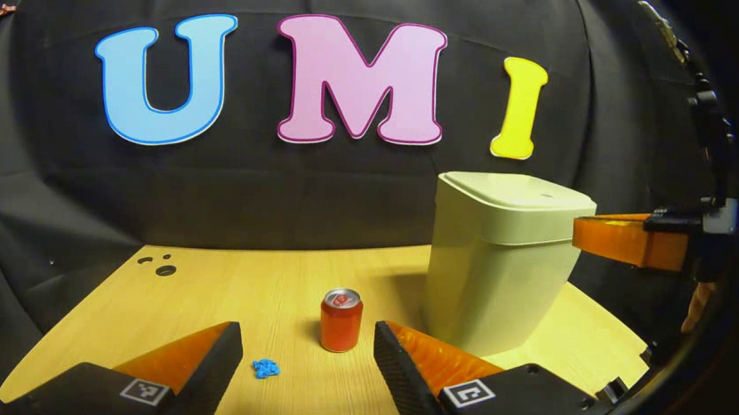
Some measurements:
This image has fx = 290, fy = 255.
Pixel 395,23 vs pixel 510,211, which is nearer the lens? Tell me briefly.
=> Pixel 510,211, by the look of it.
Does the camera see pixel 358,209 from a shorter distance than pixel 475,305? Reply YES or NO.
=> NO
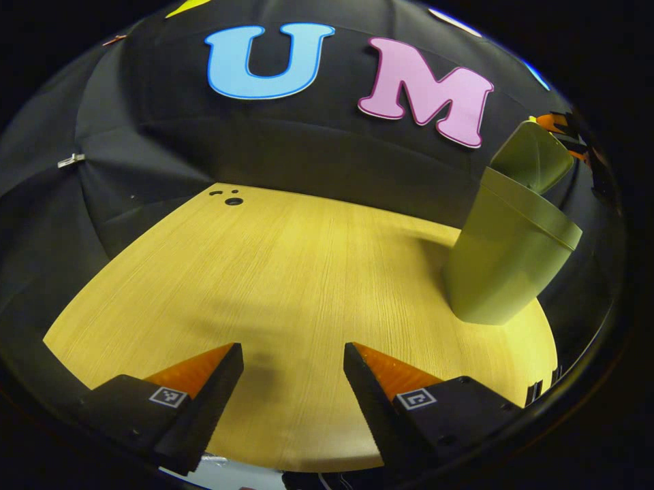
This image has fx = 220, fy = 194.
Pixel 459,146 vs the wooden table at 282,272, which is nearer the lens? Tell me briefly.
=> The wooden table at 282,272, by the look of it.
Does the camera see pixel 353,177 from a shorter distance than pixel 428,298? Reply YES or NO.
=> NO
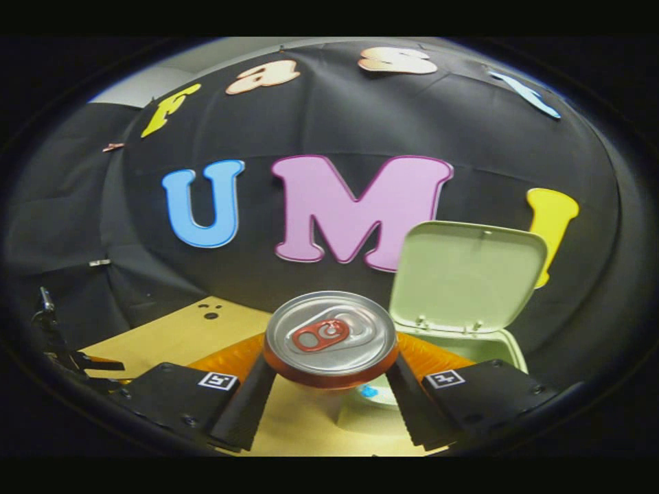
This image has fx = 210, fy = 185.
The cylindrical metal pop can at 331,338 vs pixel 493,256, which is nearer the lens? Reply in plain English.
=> The cylindrical metal pop can at 331,338, by the look of it.
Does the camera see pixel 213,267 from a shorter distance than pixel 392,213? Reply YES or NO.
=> NO
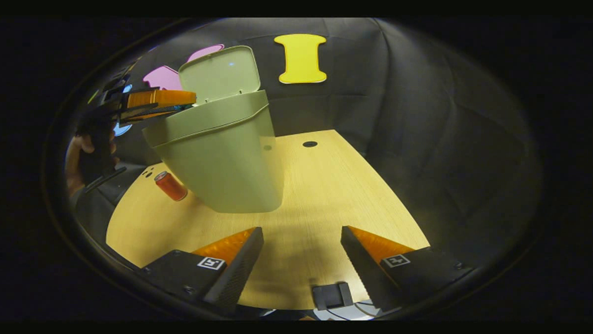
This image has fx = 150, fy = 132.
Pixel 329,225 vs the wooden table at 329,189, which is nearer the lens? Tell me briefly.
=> Pixel 329,225, by the look of it.
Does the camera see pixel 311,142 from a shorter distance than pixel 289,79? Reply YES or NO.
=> NO
